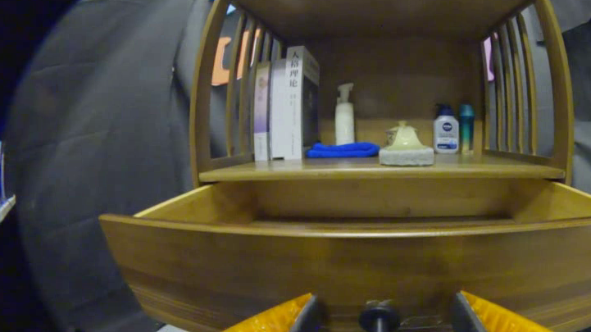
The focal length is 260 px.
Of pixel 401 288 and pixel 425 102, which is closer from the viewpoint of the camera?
pixel 401 288

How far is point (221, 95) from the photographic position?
1171 millimetres

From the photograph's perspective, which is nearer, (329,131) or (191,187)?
(329,131)

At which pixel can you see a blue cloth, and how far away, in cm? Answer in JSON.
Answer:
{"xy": [343, 151], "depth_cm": 52.3}

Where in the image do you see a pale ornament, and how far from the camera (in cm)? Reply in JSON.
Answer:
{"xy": [406, 144], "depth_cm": 32.3}

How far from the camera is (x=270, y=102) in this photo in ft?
1.820

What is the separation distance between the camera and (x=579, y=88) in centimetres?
50.2

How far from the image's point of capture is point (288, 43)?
2.280 feet

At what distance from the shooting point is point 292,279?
0.481ft

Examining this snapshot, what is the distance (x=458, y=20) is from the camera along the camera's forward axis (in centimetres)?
43.4

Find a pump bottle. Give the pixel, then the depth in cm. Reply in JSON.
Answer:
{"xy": [345, 113], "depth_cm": 62.5}

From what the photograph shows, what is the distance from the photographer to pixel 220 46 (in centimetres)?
117.9

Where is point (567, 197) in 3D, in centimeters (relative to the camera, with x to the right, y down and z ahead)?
(31.2, 3.4, 18.3)

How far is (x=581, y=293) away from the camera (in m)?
0.079

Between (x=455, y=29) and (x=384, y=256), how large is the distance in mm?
669

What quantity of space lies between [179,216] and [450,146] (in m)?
0.583

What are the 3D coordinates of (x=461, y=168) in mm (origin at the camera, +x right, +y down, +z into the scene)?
(204, 0, 283)

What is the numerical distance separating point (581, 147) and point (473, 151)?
0.531 metres

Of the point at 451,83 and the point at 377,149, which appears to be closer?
the point at 377,149

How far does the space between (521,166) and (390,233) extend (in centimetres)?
31.8
